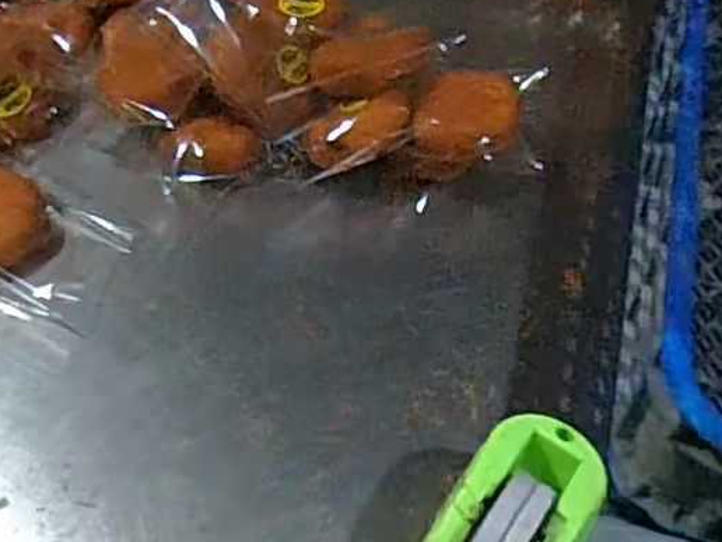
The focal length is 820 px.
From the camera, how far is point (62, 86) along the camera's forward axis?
0.753 m

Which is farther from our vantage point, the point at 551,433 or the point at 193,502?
the point at 193,502

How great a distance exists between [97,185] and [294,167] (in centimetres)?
16.6

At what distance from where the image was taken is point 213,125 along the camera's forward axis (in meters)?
0.689

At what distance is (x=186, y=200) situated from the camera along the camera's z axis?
69.1 cm

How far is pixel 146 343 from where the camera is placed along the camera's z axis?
62.7 cm

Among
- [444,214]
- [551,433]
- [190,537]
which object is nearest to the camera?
[551,433]

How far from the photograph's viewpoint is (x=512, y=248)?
659 mm

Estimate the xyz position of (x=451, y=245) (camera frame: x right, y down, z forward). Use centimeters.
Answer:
(7.4, -2.1, 67.3)

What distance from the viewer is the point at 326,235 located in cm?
68.5

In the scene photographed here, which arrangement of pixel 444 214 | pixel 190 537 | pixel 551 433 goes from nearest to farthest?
pixel 551 433 → pixel 190 537 → pixel 444 214

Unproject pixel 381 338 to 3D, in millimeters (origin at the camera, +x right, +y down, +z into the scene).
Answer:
(16, 52, 635)

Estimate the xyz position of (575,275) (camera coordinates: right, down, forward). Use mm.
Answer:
(172, 3, 655)

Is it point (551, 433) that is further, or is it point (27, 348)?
point (27, 348)

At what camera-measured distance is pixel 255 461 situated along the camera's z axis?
22.49 inches

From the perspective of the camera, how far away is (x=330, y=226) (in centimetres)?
68.5

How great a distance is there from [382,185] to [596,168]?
17.7cm

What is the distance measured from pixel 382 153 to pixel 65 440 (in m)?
0.325

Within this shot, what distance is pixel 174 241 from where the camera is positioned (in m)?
0.686

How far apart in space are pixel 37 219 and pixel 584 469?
46.0cm

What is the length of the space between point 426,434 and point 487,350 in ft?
0.274

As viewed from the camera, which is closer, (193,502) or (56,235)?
(193,502)

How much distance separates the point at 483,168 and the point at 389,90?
0.101m
